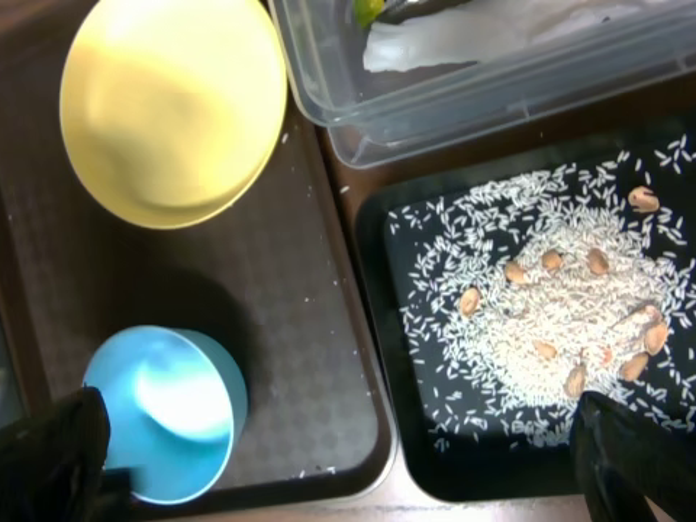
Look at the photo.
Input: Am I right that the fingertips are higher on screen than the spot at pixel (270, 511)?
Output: yes
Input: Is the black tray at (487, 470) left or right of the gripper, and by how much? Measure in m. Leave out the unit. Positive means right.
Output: 0.096
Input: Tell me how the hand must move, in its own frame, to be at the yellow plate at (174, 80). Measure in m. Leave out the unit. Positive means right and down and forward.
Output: -0.120, -0.047, 0.298
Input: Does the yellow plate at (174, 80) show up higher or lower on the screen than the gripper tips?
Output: higher
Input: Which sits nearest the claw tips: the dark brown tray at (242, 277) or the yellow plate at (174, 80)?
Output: dark brown tray
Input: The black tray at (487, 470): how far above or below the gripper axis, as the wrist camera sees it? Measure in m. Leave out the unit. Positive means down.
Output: 0.171
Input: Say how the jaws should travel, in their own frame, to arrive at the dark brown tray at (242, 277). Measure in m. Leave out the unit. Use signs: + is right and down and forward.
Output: -0.067, 0.082, 0.231
